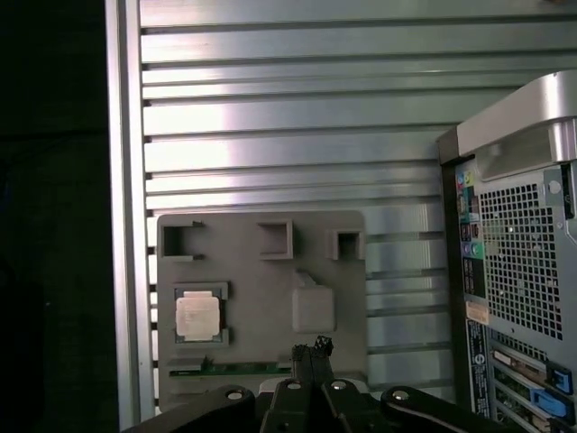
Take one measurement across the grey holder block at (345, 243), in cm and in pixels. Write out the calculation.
True size ≈ 3.6 cm
Edge pixels: (326, 245), (364, 243)
Size in pixels = sqrt((364 - 326)^2 + (245 - 243)^2) = 38 px
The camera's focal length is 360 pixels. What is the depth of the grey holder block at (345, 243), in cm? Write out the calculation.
Distance from the camera = focal length * true size / size in pixels = 360 * 3.6 / 38 = 34.1 cm
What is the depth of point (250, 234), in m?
0.376
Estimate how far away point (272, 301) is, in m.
0.374
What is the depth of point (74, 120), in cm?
121.3
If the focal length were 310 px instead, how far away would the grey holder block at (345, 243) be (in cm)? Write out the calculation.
Distance from the camera = focal length * true size / size in pixels = 310 * 3.6 / 38 = 29.4 cm
